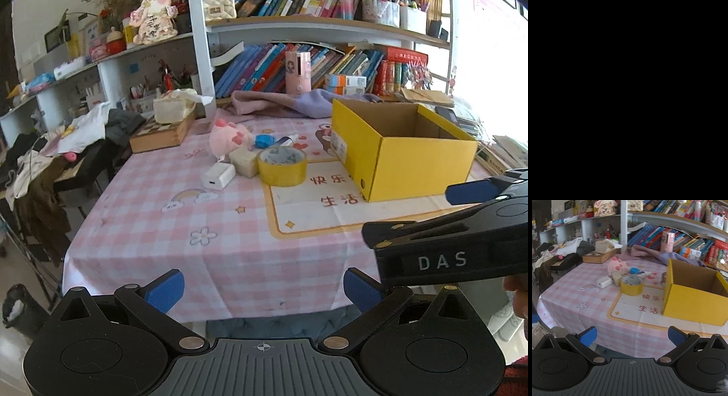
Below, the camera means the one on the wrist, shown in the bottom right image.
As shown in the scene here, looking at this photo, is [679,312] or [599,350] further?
[599,350]

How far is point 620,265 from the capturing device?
0.490 metres

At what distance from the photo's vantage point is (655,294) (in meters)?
0.427

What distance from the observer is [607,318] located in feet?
1.095

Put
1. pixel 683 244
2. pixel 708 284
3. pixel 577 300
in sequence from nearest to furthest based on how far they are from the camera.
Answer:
pixel 577 300 → pixel 708 284 → pixel 683 244

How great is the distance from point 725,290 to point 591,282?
56.2 cm

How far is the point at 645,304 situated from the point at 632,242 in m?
0.619

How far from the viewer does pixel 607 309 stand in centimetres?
36.2

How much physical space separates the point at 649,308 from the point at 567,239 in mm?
1310

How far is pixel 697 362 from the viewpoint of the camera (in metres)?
0.045

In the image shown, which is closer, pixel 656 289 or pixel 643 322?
pixel 643 322

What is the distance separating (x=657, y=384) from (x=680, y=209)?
884 mm

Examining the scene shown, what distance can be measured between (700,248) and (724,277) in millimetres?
305

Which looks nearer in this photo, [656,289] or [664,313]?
[664,313]

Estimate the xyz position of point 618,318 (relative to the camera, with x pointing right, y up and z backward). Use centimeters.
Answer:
(-3.4, -6.2, -33.3)

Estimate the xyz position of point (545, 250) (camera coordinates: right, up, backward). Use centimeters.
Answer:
(-77.1, 43.9, -74.9)

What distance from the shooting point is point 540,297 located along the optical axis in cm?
41.1

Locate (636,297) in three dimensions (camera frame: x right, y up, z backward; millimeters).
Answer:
(24, 3, -411)

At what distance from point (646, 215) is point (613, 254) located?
1.292 ft

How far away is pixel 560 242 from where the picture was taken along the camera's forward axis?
99.0cm

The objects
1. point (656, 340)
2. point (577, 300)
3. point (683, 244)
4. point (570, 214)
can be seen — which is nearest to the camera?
point (656, 340)

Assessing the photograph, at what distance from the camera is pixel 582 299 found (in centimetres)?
40.0

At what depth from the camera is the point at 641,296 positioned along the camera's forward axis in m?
0.414
